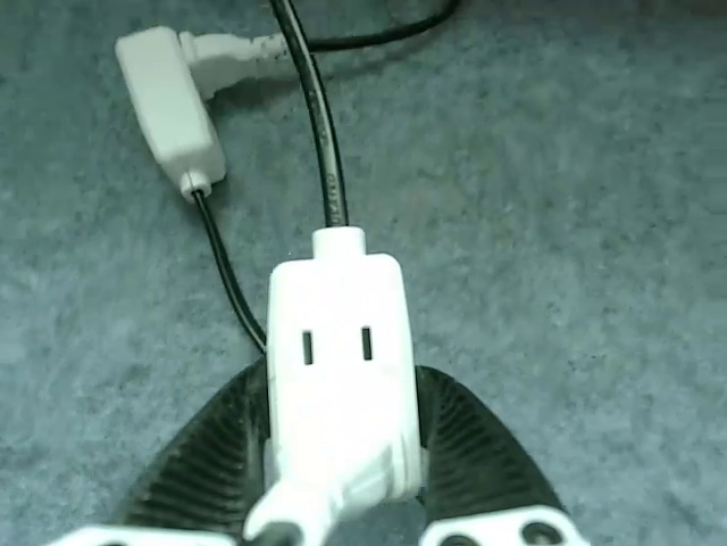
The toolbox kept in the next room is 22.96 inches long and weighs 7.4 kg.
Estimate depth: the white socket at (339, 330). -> Depth: 0.105 m.
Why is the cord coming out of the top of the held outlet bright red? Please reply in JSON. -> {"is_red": false, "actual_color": "black"}
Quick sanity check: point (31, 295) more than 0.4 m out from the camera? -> Nope
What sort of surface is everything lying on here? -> A mottled blue-grey surface
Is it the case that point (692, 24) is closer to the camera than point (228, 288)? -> Nope
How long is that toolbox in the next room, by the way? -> The toolbox is 22.96 inches long.
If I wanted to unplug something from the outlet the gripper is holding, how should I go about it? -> Hold the outlet steady and pull on the plug's body rather than tugging on the cord.
